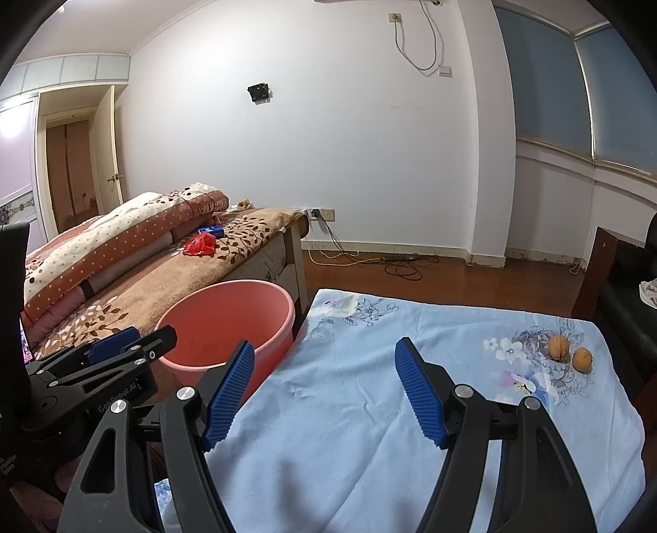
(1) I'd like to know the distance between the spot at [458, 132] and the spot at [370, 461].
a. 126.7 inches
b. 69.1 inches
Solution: b.
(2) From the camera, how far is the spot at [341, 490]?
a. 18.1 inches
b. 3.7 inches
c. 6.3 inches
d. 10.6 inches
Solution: c.
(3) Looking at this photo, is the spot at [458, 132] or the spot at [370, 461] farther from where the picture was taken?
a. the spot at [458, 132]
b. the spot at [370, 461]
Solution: a.
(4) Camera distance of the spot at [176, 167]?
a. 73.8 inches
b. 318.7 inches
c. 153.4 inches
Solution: a.
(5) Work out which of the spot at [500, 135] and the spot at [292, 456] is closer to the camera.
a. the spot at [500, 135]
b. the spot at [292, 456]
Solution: b.
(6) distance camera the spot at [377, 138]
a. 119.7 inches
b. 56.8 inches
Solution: b.
